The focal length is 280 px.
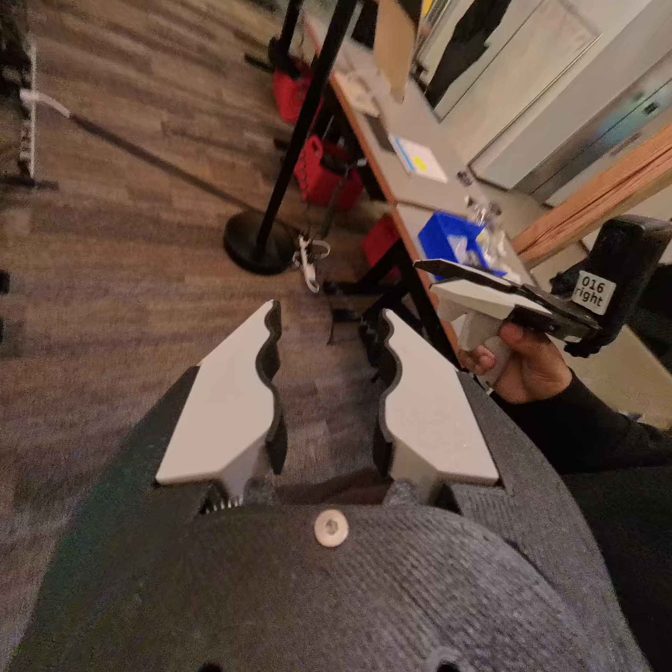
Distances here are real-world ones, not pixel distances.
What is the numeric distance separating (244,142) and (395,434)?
236.1cm

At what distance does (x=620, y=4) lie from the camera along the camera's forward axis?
2.615m

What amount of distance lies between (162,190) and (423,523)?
1.832 metres

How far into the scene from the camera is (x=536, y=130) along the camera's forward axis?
338.5 cm

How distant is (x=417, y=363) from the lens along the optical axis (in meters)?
0.096

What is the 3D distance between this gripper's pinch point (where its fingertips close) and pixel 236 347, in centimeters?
6.5

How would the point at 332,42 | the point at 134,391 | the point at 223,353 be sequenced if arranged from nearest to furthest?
the point at 223,353 → the point at 332,42 → the point at 134,391

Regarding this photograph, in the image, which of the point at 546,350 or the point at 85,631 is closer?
the point at 85,631

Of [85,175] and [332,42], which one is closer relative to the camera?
[332,42]

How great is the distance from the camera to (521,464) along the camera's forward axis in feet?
0.213

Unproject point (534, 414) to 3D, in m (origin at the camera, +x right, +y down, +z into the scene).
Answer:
(0.201, 0.080, 0.286)

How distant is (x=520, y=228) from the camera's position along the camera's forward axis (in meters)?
3.943

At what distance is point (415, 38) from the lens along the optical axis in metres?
1.002

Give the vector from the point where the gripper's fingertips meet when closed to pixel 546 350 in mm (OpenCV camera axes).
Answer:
(184, 27, 94)

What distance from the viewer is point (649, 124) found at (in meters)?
3.999

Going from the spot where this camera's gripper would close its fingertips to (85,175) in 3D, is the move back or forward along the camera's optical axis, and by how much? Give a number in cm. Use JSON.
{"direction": "forward", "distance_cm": 112.8}

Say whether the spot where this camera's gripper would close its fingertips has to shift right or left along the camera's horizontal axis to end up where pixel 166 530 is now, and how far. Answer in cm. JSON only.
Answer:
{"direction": "left", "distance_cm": 3.2}

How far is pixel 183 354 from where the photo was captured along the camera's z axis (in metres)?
1.152

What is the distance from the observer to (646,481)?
21.5cm

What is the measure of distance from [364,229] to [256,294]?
1.111m

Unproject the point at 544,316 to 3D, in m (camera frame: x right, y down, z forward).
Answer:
(0.158, -0.014, 0.214)

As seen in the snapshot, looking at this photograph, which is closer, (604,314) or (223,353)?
(223,353)

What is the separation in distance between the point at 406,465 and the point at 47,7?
2948 millimetres

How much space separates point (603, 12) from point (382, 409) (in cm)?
481.6

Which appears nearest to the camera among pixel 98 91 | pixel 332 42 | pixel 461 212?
pixel 332 42

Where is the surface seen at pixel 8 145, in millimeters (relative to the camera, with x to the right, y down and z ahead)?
(-1358, -791, 1171)

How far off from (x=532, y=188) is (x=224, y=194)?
5.413m
